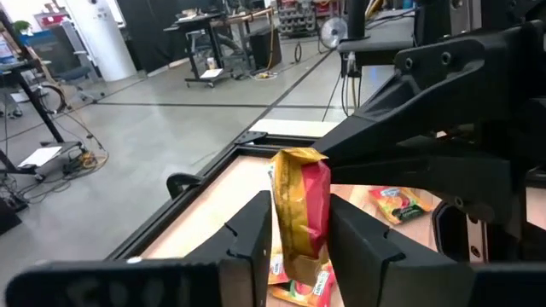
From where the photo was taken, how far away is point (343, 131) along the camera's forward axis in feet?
0.389

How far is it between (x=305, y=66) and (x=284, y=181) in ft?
12.937

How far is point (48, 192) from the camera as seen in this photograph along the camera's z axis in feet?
7.258

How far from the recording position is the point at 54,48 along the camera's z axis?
13.493 feet

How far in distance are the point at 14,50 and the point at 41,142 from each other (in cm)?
108.2

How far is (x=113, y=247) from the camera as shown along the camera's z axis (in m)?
1.567

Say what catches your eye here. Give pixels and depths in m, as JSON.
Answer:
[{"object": "red-and-gold tea sachet", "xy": [300, 192], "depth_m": 0.090}]

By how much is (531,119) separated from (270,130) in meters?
0.586

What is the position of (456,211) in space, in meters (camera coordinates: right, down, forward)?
(0.108, 0.033, 0.163)

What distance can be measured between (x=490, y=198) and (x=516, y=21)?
6.9 cm

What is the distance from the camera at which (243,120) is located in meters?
2.706

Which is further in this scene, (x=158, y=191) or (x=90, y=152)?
(x=90, y=152)

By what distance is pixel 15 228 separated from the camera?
187.9 cm

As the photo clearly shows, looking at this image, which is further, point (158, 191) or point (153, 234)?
point (158, 191)

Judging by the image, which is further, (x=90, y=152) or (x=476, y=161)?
(x=90, y=152)

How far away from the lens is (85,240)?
65.27 inches

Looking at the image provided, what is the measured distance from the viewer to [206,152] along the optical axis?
230.5 centimetres

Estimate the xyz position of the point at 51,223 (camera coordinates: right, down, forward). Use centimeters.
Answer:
(-153.0, 46.0, 186.7)
